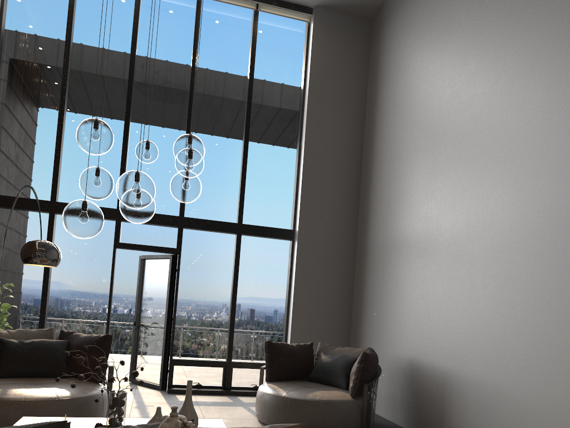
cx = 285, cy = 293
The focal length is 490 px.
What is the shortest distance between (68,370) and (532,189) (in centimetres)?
475

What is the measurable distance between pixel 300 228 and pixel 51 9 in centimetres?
459

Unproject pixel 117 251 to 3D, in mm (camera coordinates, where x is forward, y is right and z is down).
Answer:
(23524, -8076, -2016)

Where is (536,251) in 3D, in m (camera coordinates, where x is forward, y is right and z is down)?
(3.94, 2.04, -0.34)

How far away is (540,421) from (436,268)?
2.04 meters

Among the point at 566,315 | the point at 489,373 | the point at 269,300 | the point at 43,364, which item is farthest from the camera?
the point at 269,300

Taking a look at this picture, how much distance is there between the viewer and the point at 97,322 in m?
6.82

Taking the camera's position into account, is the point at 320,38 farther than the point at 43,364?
Yes

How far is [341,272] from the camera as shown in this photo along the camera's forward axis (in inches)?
295

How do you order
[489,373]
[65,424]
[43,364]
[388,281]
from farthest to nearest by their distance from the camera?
1. [388,281]
2. [43,364]
3. [489,373]
4. [65,424]

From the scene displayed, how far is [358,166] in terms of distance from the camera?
7.59 m

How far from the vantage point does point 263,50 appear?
24.6ft

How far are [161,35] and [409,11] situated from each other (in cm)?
352

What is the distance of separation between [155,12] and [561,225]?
6.35 metres

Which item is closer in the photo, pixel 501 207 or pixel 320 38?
pixel 501 207

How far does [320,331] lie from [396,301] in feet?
5.17

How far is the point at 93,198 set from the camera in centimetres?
351

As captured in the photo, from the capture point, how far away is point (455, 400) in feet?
15.8

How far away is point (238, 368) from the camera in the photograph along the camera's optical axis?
23.9ft

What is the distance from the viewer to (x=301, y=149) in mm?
7506

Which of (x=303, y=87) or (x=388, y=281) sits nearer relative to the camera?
(x=388, y=281)

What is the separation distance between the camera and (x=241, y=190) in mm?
7274

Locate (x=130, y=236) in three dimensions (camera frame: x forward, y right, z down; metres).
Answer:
(6.95, -2.20, -0.81)
